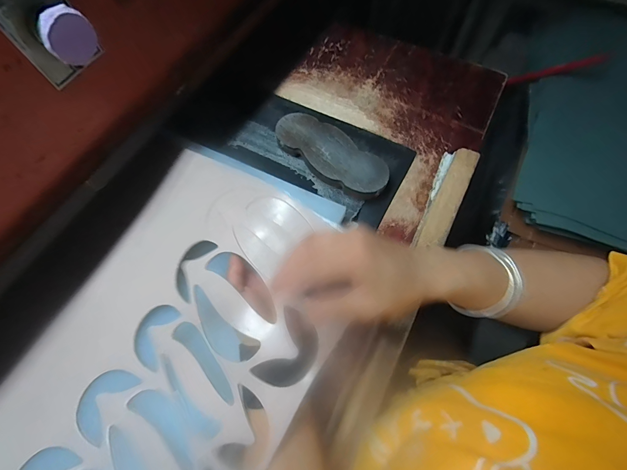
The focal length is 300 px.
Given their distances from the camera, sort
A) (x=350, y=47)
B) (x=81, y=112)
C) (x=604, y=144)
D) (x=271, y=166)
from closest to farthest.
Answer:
(x=81, y=112)
(x=271, y=166)
(x=350, y=47)
(x=604, y=144)

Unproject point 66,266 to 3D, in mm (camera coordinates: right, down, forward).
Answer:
(-316, 40, 379)

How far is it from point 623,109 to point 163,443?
1420 millimetres

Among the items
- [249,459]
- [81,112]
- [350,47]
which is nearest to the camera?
[249,459]

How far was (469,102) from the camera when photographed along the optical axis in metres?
0.53

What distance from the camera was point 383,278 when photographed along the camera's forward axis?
210 millimetres

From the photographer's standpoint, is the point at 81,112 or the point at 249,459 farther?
the point at 81,112

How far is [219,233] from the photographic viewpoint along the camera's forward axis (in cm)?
32.2

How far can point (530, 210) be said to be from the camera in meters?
0.71

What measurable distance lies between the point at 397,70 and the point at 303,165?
0.966ft

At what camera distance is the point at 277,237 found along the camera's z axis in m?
0.31

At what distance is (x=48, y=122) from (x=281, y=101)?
34.7cm

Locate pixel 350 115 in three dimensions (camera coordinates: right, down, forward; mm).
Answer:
(65, -210, 520)

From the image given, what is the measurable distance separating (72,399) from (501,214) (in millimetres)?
944

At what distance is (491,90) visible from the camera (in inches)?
21.55

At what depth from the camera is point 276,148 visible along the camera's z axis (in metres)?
0.48

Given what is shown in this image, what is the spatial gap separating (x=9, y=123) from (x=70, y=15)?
10.8cm

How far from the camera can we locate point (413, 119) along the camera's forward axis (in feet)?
1.70

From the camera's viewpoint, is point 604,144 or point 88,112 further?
point 604,144

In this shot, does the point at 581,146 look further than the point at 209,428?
Yes

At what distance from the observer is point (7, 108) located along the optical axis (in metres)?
0.25

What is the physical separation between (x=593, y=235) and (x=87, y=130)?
96.0cm

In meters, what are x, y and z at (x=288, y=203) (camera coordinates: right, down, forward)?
(-0.027, -0.035, 0.328)
